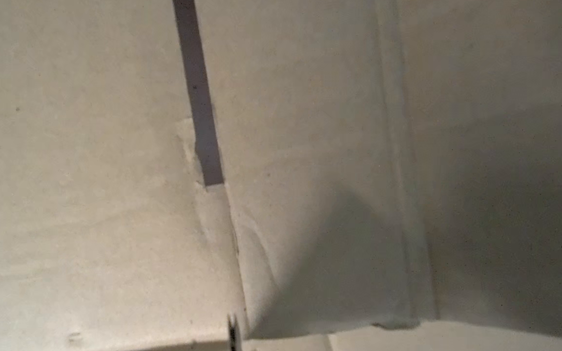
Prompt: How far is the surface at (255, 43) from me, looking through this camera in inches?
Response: It's about 4.6 inches away.

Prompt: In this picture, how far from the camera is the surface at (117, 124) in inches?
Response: Depth: 4.4 inches.

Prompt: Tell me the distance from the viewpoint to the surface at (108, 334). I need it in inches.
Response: The camera is 4.5 inches from the surface at (108, 334).

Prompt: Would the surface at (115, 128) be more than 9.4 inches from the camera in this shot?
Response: nope

